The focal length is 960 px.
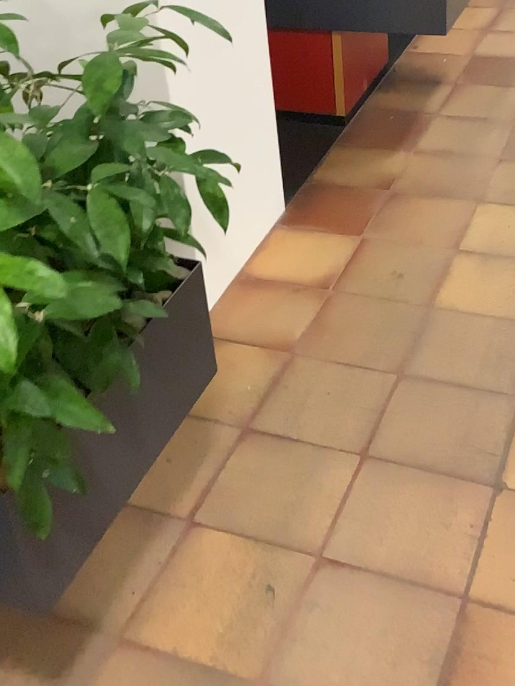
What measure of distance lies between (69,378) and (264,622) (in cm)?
61

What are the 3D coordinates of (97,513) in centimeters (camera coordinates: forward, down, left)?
(137, 24, 22)

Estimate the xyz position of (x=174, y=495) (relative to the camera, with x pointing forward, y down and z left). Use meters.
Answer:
(1.84, 0.28, 0.16)

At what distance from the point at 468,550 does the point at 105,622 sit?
2.01ft

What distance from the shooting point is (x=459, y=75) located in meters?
3.20

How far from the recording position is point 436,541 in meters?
1.68

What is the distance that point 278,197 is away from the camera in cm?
263

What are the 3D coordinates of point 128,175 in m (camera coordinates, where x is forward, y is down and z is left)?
(1.16, -0.21, 0.16)

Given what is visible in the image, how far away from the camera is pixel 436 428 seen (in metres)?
1.90

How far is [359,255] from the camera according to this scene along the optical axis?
7.91ft

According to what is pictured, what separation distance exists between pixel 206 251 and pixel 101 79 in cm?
116

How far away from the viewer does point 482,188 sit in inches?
103

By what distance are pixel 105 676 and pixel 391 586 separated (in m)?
0.47

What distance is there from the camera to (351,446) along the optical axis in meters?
1.89

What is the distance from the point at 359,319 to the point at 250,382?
1.03 feet

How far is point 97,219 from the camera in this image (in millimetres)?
1026

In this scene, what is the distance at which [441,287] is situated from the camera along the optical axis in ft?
7.44
